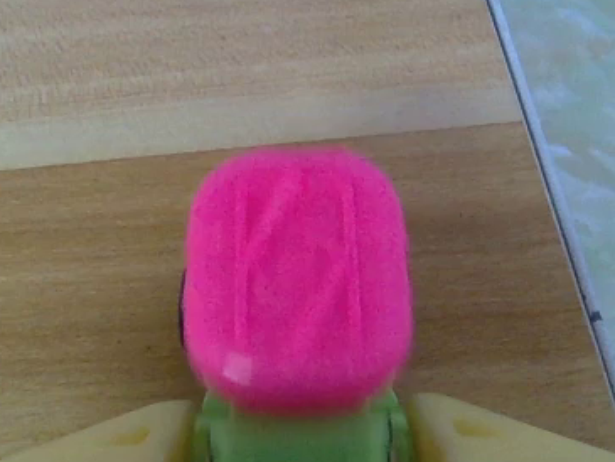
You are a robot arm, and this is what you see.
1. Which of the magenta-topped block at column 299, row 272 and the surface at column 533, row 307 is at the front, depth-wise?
magenta-topped block at column 299, row 272
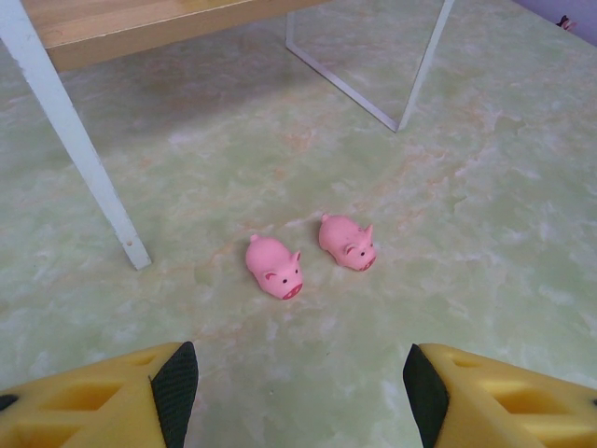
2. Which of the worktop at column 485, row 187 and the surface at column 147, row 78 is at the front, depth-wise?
worktop at column 485, row 187
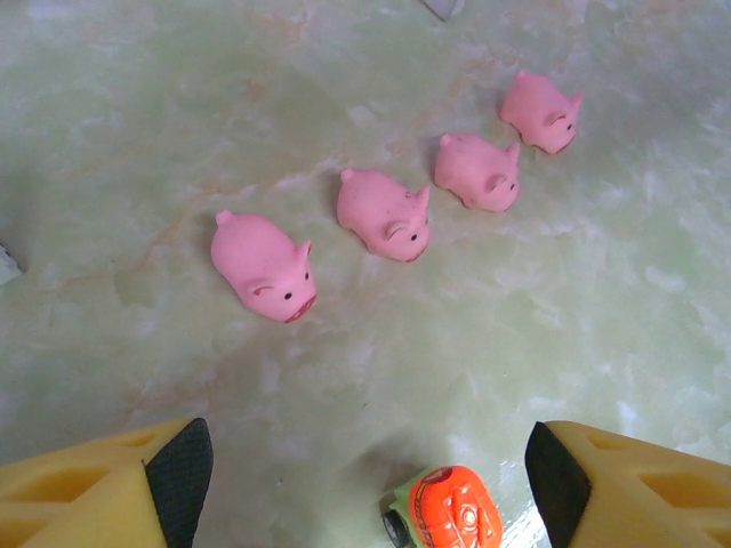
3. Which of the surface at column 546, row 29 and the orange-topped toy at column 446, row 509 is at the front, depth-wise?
orange-topped toy at column 446, row 509
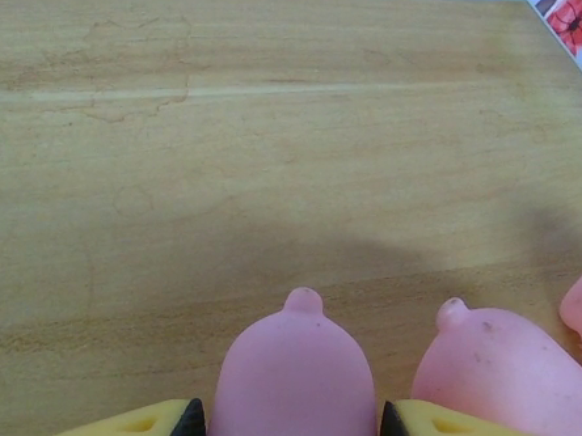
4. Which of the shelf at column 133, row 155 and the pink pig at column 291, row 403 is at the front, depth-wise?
pink pig
